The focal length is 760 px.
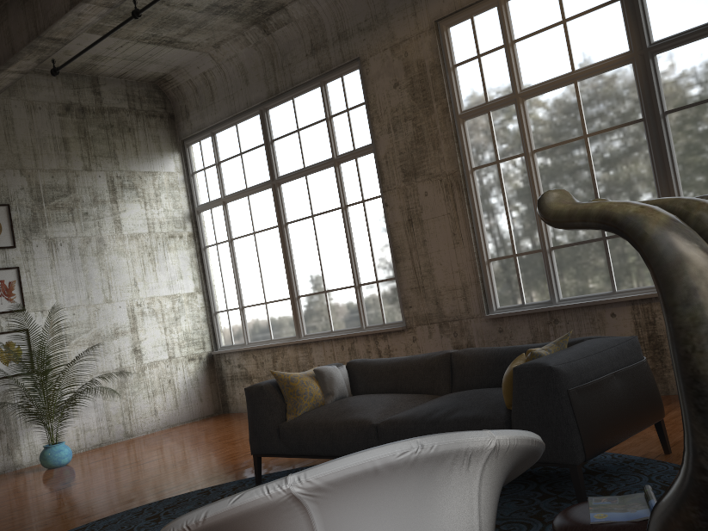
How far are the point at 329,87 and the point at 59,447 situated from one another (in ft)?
18.4

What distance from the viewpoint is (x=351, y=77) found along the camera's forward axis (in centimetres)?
968

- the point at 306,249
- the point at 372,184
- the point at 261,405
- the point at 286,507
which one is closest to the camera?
the point at 286,507

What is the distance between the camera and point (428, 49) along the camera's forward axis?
8808 millimetres

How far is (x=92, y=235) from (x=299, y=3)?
426 cm

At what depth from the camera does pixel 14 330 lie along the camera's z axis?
29.2ft

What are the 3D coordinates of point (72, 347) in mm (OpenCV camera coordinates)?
(-3796, 1103, 10123)

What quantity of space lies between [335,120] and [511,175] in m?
2.67

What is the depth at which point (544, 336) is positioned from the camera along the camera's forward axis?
8.11 m

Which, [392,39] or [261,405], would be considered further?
[392,39]

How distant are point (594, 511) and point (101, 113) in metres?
9.98

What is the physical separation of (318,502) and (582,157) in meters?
6.77

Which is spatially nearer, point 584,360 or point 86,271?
point 584,360

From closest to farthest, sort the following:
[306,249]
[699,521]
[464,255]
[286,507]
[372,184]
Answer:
[699,521]
[286,507]
[464,255]
[372,184]
[306,249]

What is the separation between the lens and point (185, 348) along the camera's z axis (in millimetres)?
11469

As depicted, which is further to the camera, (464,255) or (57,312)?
(57,312)

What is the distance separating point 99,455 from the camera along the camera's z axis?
9.41 meters

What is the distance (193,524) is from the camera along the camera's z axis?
5.61 feet

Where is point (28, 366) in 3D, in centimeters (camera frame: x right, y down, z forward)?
(-393, 122, 903)

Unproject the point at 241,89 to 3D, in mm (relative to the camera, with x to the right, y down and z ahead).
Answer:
(-1625, -2528, 10954)

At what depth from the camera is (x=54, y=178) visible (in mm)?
10326

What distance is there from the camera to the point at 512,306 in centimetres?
841

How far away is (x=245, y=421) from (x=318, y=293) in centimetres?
204
